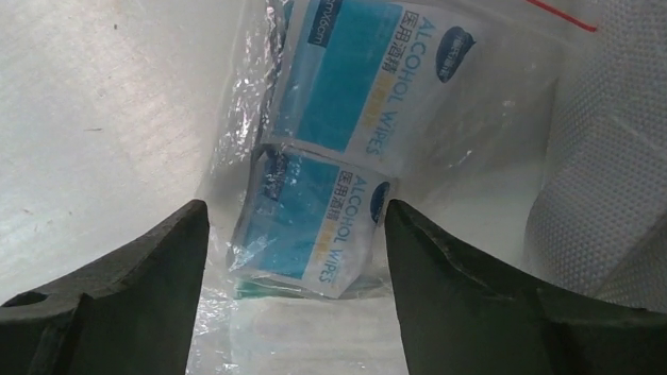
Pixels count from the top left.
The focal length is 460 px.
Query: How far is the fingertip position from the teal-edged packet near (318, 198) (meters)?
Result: 0.012 m.
